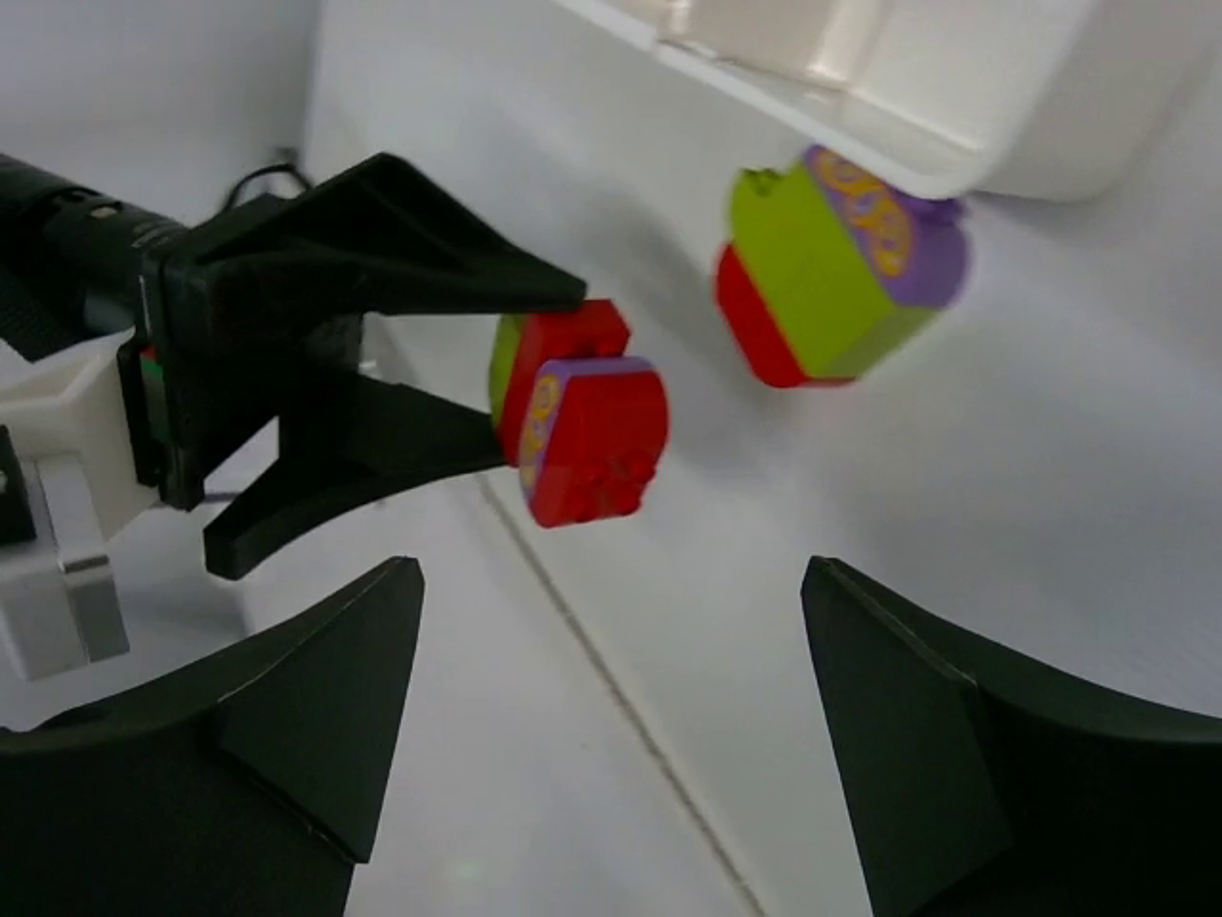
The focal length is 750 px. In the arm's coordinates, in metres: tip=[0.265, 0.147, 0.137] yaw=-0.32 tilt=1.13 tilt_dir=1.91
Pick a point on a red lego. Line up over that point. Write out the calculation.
Red lego: at (596, 428)
Spot straight below the gripper: (981, 514)
Error right in the image: about -0.067 m
Error up in the image: about 0.028 m
Image right, in the arm's axes = (cos(yaw), sin(yaw)) = (cos(-0.32), sin(-0.32)) = (0.949, -0.315)
Image up, in the arm's axes = (-sin(yaw), cos(yaw)) = (0.315, 0.949)
Move = error right * image right + error up * image up = -0.067 * (0.949, -0.315) + 0.028 * (0.315, 0.949) = (-0.055, 0.048) m
New position = tip + move = (0.265, 0.147) + (-0.055, 0.048) = (0.210, 0.195) m
Length of the move = sqrt((-0.055)^2 + 0.048^2) = 0.073 m
Lined up before moving (within 0.02 m)? 0.073 >= 0.02, so no
